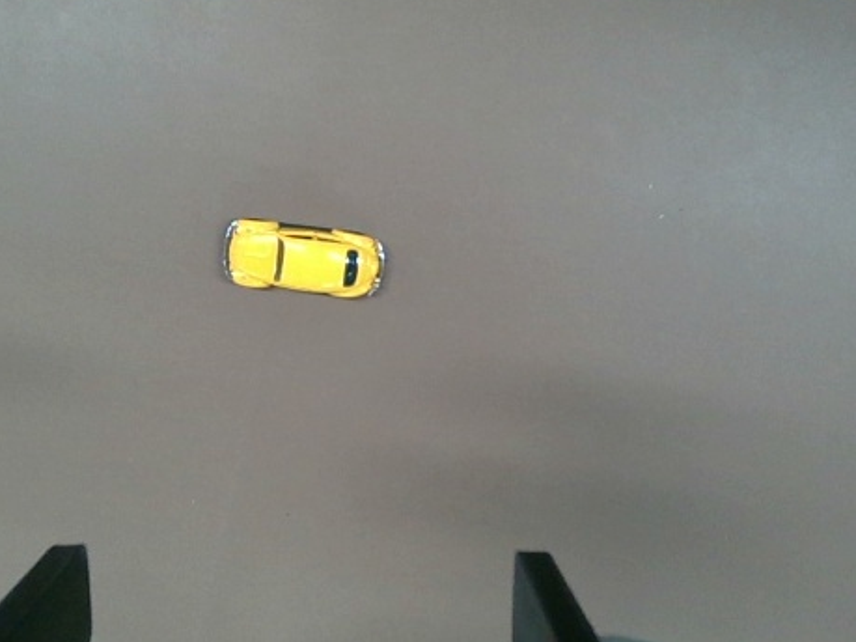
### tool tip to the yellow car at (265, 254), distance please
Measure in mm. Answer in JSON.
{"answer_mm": 349}

